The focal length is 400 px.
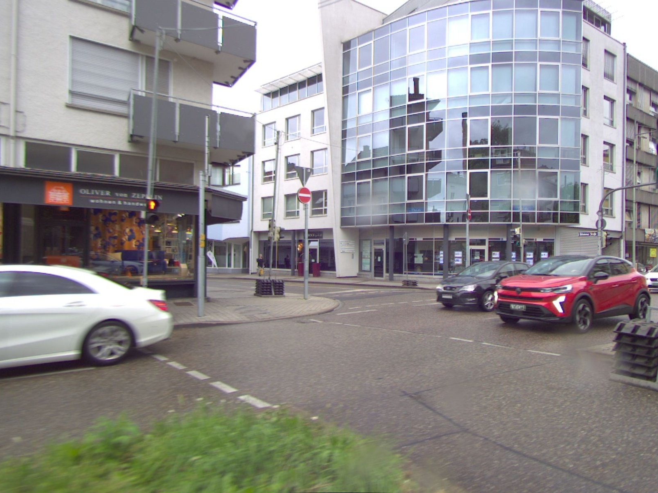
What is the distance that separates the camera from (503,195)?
2349cm

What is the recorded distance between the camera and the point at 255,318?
34.5 ft

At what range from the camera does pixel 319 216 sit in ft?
99.5

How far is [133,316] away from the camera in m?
5.96

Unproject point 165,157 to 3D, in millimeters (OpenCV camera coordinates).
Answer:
(-5047, -2625, 12720)

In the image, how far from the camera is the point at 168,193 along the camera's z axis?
10.5 m

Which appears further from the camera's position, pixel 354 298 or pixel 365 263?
pixel 365 263

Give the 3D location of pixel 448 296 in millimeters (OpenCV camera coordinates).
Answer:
(3629, 1448, 12128)

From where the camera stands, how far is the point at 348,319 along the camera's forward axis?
992cm

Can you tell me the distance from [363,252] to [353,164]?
6213 mm

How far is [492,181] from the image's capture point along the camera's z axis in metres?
23.6

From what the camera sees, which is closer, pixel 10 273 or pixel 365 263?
pixel 10 273

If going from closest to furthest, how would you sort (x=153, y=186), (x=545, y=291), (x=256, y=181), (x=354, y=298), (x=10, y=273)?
(x=10, y=273)
(x=545, y=291)
(x=153, y=186)
(x=354, y=298)
(x=256, y=181)

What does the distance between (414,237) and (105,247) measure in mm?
18084

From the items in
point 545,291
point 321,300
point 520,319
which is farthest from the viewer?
point 321,300

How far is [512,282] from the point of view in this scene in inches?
343

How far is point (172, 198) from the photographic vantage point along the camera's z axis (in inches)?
415

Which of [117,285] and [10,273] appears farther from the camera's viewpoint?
[117,285]

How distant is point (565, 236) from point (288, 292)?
18.6 metres

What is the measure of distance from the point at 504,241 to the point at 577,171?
7210 mm

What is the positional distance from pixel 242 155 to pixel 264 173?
21.6m

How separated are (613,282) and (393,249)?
2336 centimetres

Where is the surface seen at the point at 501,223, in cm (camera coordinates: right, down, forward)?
(1060, -136, 2443)
